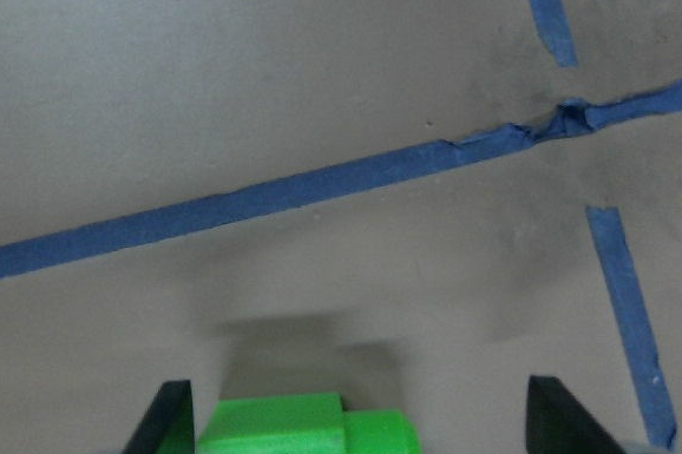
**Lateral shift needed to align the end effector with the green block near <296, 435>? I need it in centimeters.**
left by 1.7 centimeters

